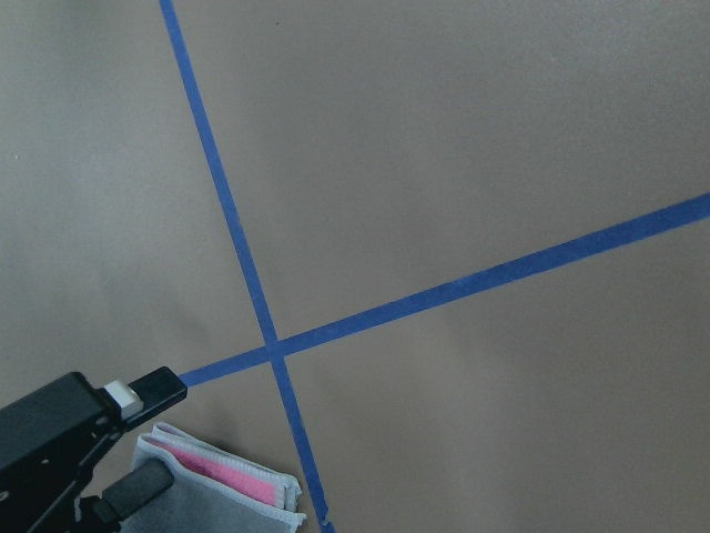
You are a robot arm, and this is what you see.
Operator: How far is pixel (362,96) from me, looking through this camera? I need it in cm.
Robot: 28.9 centimeters.
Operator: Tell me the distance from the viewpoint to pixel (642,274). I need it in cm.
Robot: 23.3 centimeters.
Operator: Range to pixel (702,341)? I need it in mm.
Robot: 224 millimeters.
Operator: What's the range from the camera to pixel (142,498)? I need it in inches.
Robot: 13.0 inches.
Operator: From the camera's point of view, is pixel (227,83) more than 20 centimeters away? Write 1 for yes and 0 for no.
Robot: 1
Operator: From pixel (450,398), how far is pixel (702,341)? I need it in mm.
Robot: 118 millimeters.
